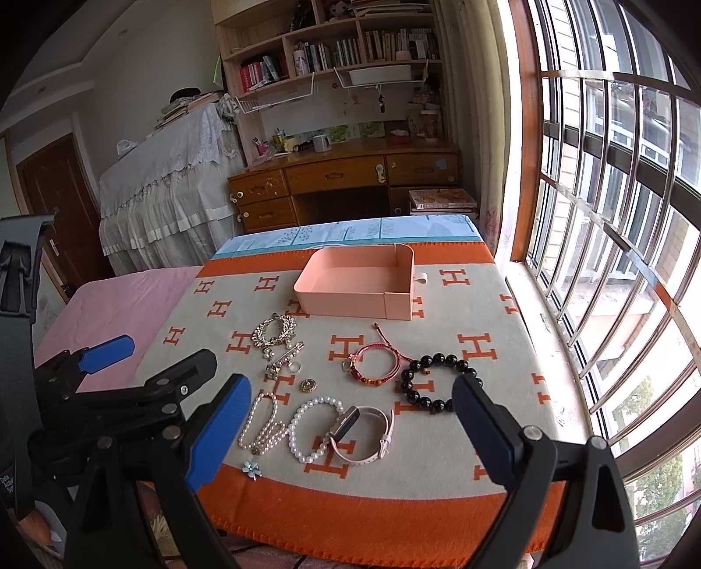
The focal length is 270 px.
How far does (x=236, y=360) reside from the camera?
36.8 cm

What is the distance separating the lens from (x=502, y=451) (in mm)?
64

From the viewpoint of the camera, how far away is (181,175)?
121.4 cm

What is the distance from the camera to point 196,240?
4.561 feet

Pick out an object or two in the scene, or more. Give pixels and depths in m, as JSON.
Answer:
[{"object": "pink open tray", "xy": [398, 301], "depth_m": 0.357}, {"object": "pink watch", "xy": [363, 433], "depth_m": 0.263}]

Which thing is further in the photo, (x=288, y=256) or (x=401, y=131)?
(x=401, y=131)

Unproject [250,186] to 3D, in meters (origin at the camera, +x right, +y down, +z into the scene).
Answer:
(-0.529, -0.607, 1.246)

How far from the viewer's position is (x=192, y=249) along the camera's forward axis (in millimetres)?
1459

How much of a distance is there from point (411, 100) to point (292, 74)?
71.0 cm

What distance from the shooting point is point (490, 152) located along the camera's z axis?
62.2 cm

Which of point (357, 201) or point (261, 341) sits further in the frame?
point (357, 201)

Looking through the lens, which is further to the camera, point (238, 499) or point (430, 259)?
point (430, 259)

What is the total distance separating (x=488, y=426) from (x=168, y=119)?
2.087 meters

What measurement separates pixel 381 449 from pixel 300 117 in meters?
1.813

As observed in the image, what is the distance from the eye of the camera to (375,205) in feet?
4.910

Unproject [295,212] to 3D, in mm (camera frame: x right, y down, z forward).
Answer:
(-292, -471, 1336)

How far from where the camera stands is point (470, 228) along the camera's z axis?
54.7 centimetres

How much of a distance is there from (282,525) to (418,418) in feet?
0.611
